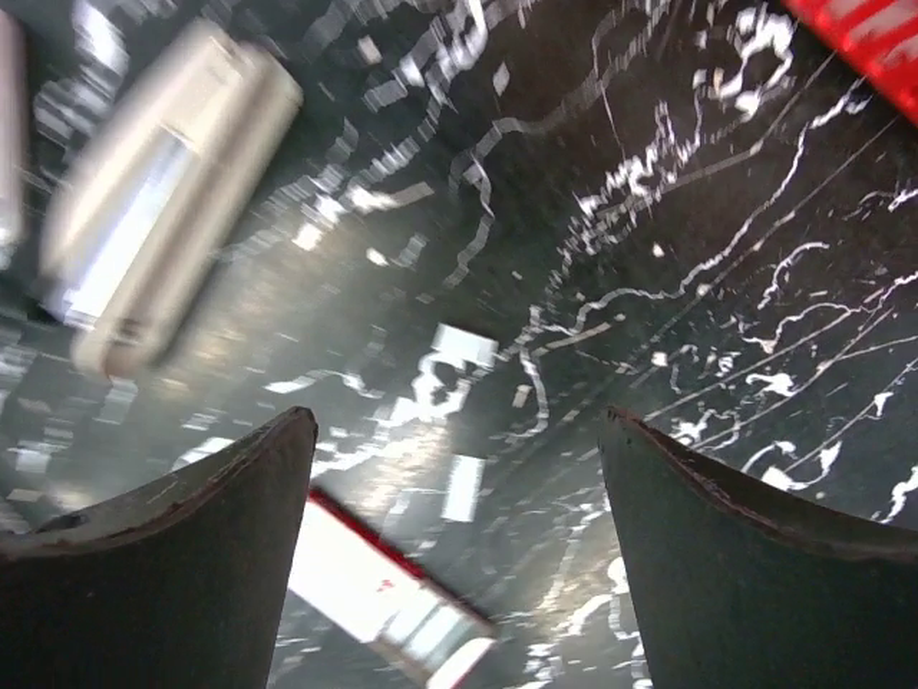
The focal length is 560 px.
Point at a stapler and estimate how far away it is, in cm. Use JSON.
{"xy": [154, 193], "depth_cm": 23.5}
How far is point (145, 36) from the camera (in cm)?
25.0
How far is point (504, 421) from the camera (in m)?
0.261
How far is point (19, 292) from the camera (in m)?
0.265
